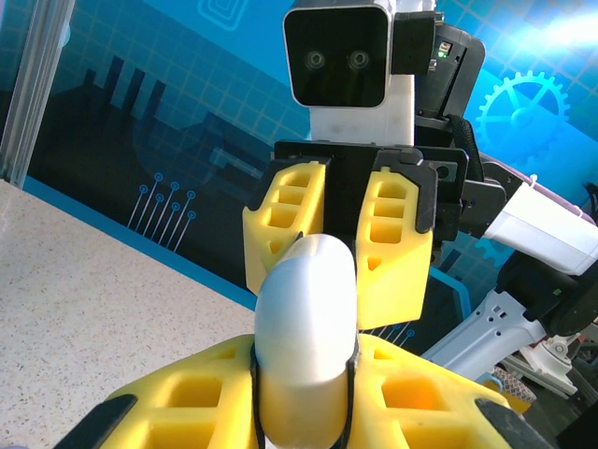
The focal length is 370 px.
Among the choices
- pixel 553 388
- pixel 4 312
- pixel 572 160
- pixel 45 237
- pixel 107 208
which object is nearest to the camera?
pixel 4 312

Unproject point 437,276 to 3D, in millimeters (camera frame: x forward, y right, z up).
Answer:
(752, 288, -108)

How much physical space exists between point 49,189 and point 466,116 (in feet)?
2.736

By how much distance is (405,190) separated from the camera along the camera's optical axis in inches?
5.54

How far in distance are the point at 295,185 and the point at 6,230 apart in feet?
2.075

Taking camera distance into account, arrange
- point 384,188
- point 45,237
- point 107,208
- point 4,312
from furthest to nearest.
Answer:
point 107,208 > point 45,237 > point 4,312 > point 384,188

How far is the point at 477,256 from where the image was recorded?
73.3 cm

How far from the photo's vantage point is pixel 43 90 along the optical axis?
67.5 centimetres

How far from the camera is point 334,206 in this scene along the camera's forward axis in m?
0.184

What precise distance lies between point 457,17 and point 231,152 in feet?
1.488

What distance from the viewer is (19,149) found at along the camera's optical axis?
70.8 centimetres

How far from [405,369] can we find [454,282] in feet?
2.467

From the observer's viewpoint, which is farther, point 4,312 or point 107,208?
point 107,208

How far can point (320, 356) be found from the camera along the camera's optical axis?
0.068 m

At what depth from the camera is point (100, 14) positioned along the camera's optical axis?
63.7 cm

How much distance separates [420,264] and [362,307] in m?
0.026

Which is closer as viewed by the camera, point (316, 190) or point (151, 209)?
point (316, 190)

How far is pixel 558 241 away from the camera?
0.355 metres

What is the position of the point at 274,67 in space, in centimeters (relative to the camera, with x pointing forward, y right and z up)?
(64.4, -4.4, 27.7)

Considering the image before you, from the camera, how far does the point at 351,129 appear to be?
17.5 cm

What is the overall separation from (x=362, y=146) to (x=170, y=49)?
61.3 centimetres

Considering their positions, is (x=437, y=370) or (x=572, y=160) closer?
(x=437, y=370)

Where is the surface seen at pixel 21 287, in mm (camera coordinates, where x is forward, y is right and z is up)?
(505, -390, -89)
